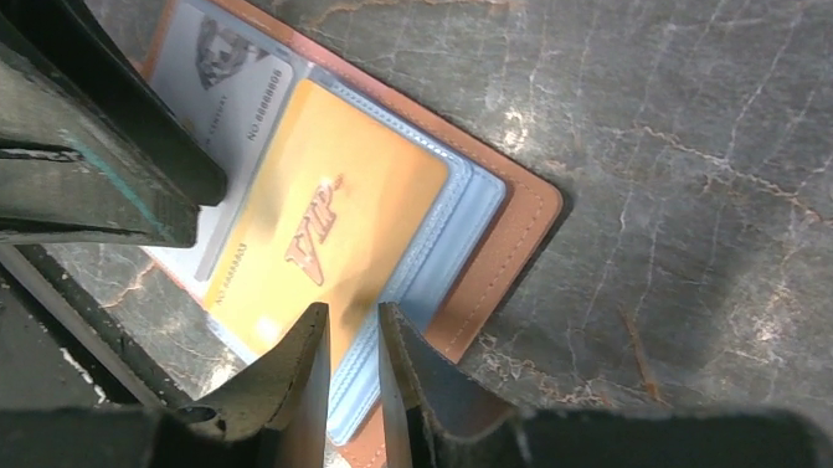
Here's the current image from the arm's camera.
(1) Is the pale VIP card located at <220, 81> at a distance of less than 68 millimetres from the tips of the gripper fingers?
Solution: No
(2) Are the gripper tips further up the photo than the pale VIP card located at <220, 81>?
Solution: No
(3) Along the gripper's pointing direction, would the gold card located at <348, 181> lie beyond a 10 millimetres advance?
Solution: Yes
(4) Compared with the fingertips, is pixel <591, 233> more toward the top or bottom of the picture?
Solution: Top
